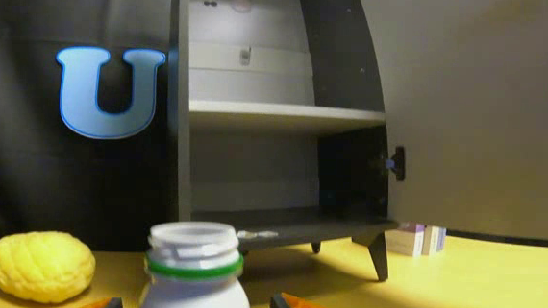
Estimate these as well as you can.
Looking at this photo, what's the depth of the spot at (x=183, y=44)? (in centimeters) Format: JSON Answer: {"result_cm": 38.6}
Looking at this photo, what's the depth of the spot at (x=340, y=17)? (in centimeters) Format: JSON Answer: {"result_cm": 63.8}
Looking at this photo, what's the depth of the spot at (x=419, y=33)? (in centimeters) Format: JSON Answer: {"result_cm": 42.8}
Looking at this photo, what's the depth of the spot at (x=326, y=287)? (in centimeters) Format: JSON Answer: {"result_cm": 53.1}
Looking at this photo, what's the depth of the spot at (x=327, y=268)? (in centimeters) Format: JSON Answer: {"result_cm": 64.4}
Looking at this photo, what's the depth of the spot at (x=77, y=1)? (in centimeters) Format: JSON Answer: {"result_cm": 71.4}
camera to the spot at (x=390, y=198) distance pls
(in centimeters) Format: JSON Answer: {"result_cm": 51.6}
